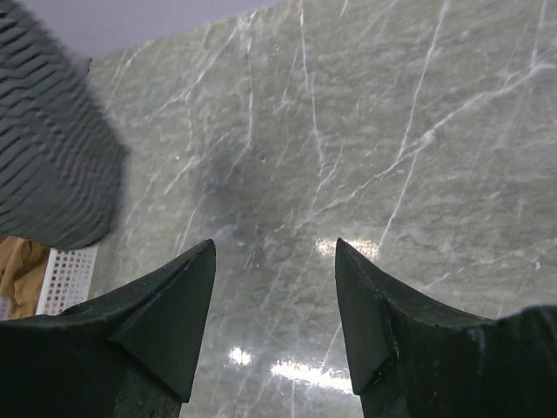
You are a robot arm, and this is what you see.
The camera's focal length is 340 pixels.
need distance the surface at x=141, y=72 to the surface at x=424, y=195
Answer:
0.610 m
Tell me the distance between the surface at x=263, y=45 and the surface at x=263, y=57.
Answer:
0.024 m
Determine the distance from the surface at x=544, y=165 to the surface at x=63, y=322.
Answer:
0.445 m
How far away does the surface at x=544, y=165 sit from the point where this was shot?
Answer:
0.365 m
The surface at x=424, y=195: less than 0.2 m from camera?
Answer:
No
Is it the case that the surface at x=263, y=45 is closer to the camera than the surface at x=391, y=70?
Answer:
No
